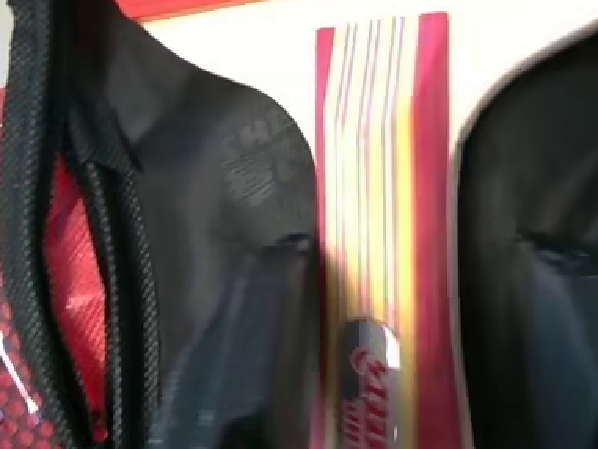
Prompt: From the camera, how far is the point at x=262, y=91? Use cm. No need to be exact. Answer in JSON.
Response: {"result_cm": 13}

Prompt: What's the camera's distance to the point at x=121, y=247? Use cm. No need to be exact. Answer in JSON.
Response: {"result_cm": 14}

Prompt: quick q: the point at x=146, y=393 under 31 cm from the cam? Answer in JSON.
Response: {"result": true}

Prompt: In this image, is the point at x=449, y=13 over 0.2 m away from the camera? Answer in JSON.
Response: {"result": false}

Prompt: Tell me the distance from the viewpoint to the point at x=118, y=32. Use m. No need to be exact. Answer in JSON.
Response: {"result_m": 0.14}

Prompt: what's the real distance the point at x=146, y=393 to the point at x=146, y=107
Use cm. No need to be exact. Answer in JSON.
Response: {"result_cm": 6}

